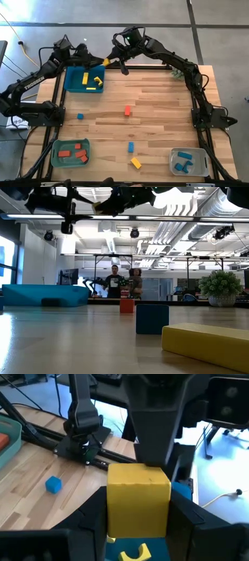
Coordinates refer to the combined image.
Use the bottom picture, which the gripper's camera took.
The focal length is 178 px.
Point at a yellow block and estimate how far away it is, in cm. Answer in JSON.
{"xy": [137, 500], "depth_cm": 8.3}
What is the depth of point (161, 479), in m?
0.085
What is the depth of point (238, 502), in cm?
180.3
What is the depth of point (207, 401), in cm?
16.6
